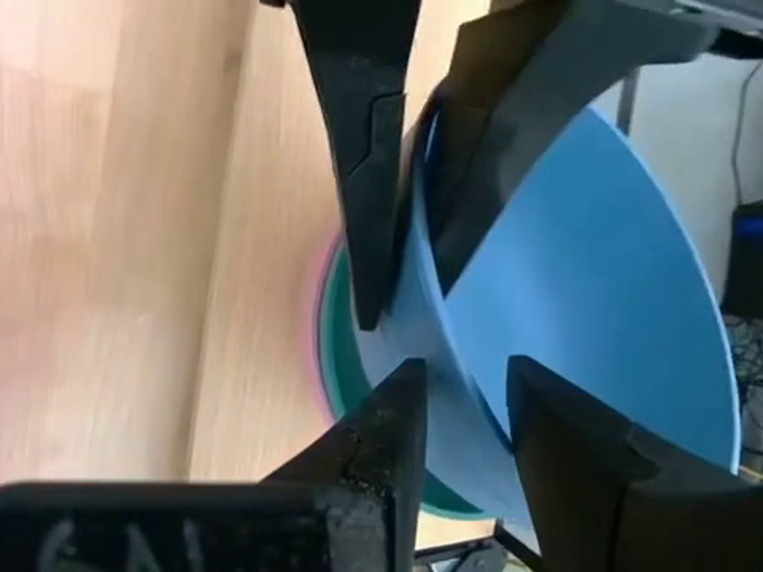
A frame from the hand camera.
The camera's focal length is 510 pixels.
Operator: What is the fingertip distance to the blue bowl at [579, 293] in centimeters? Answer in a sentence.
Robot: The gap from the gripper tips to the blue bowl at [579, 293] is around 11.1 centimeters.
